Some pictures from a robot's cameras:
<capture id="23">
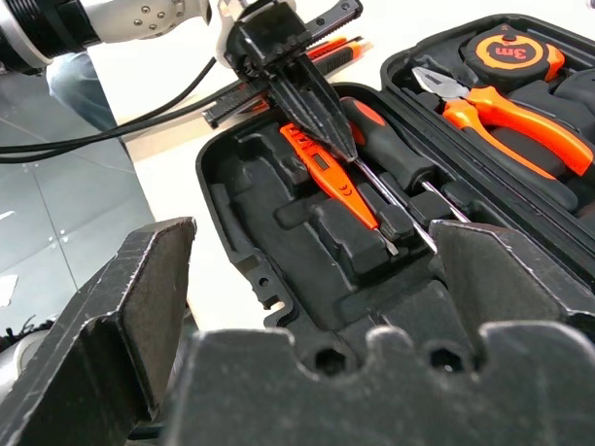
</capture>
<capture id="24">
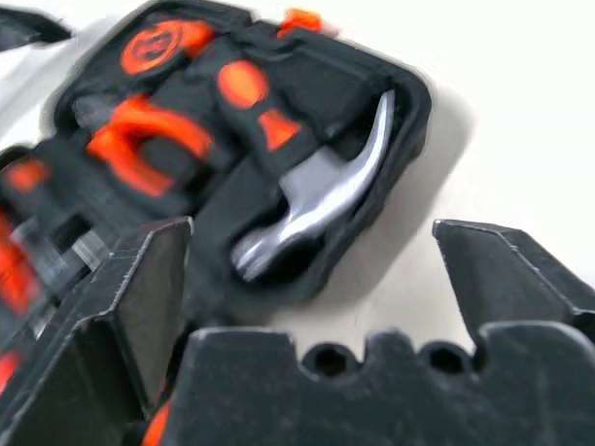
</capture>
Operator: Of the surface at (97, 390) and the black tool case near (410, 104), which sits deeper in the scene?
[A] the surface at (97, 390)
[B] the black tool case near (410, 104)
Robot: B
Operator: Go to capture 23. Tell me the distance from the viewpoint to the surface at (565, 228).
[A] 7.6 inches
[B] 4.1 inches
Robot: A
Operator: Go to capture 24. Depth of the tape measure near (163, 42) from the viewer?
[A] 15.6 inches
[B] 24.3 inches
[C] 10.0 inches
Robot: C
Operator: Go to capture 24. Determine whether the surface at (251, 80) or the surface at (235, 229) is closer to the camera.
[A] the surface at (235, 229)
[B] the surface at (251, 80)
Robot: A
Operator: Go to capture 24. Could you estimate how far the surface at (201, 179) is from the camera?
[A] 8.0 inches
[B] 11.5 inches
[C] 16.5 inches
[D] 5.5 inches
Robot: A
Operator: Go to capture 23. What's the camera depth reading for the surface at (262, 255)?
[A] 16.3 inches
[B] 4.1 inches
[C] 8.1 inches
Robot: C
